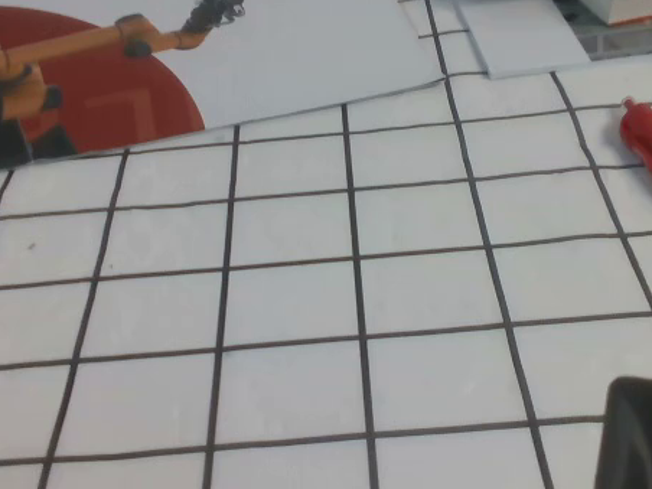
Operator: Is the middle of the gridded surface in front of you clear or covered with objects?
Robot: Clear
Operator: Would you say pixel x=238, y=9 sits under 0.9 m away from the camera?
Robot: yes
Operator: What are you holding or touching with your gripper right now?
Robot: I don't appear to be holding or touching anything.
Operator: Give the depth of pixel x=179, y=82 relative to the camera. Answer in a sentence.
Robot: Measured from the camera, pixel x=179, y=82 is 0.420 m away.
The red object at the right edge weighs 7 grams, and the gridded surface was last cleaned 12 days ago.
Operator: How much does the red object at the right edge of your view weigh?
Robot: The red object weighs 7 grams.
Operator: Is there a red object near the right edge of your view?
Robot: Yes, there is.
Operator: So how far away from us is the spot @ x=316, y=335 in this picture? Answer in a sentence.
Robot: The spot @ x=316, y=335 appears at a camera distance of 0.294 m.
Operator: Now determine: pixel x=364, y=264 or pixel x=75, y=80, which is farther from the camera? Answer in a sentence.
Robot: In this photo, of pixel x=364, y=264 and pixel x=75, y=80, the more distant one is pixel x=75, y=80.
